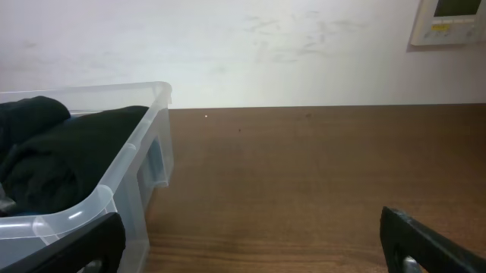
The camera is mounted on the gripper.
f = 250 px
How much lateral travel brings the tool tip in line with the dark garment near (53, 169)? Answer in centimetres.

left by 14.9 centimetres

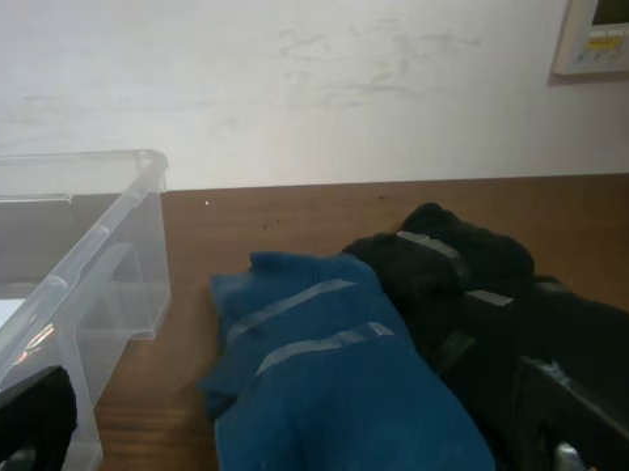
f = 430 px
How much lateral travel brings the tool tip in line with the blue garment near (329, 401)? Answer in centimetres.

right by 2.5 centimetres

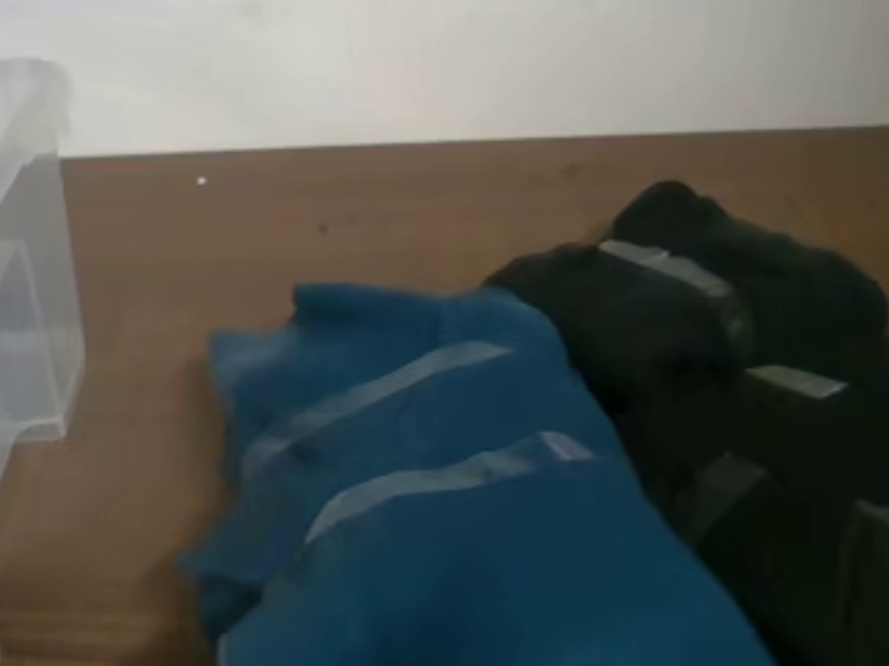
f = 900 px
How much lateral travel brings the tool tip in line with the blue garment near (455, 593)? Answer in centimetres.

right by 2.5 centimetres

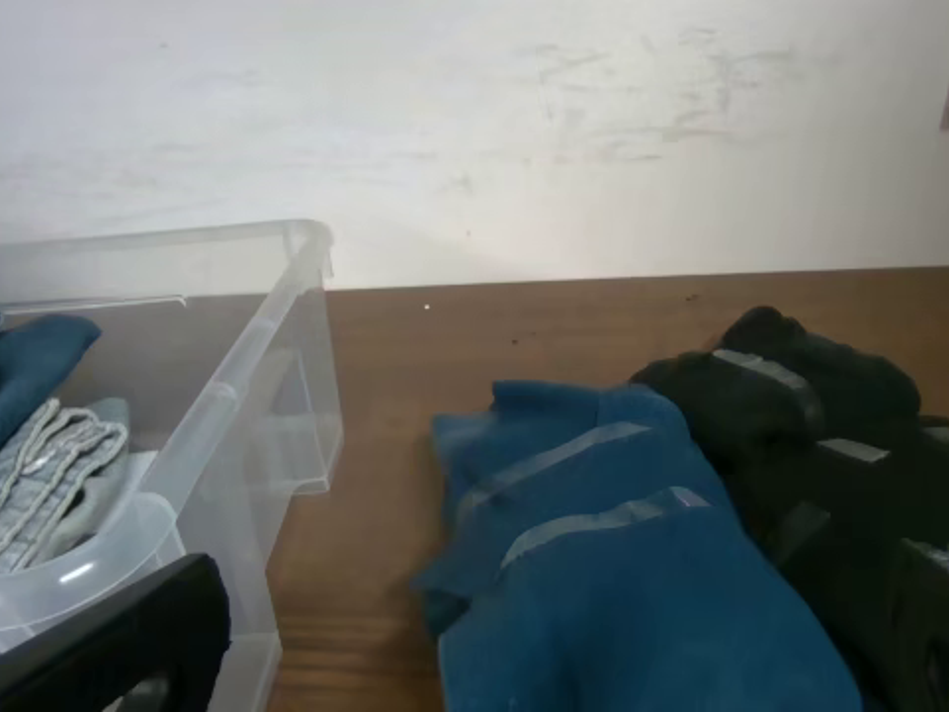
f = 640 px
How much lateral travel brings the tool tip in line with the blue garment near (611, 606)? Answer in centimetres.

right by 2.5 centimetres

